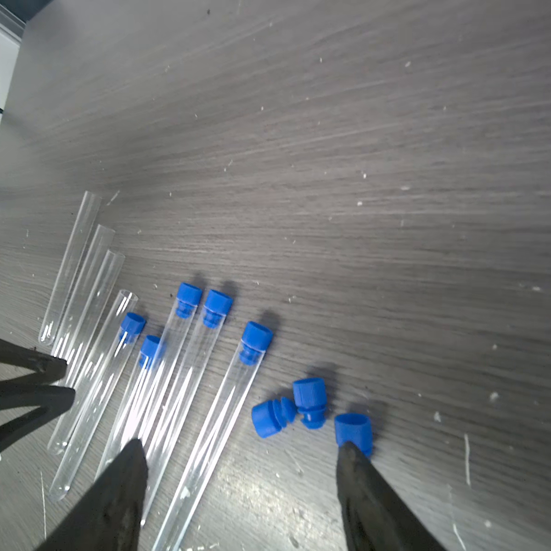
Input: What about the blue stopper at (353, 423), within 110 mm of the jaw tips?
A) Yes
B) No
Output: A
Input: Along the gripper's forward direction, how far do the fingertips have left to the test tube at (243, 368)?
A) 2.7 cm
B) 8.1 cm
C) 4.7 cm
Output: B
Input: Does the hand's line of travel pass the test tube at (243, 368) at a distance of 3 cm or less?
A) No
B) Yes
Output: A
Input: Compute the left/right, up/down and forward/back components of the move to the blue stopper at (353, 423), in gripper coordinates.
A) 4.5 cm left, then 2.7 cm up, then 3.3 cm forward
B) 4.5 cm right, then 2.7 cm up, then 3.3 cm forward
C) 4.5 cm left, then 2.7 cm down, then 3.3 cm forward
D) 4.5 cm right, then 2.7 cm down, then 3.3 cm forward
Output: D
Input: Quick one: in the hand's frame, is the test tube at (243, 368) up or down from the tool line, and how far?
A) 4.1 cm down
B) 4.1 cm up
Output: A
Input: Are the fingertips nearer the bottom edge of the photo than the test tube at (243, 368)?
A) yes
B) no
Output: A
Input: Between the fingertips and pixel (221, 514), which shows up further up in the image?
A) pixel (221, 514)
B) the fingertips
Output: B
